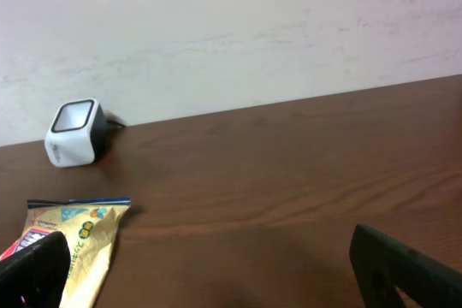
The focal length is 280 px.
Distance from the claw tips to the small white cube-shaped scanner is estimated at 44.4 cm.
